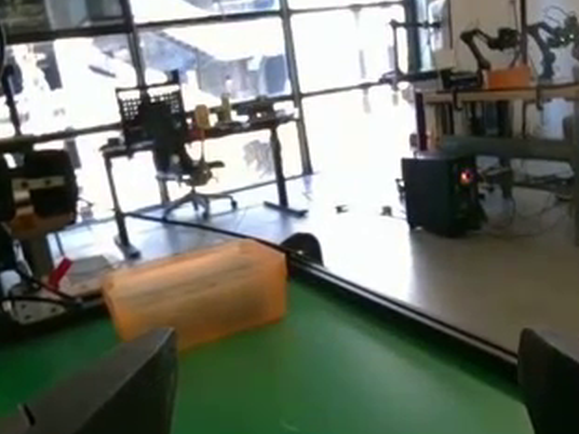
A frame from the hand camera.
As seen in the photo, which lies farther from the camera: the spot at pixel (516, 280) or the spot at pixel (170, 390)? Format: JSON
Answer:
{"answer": "spot at pixel (516, 280)"}
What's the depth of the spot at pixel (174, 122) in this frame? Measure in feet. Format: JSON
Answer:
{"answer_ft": 14.7}
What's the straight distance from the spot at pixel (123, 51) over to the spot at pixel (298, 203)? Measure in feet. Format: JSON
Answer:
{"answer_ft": 5.8}
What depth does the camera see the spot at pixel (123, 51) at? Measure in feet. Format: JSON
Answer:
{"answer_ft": 15.0}
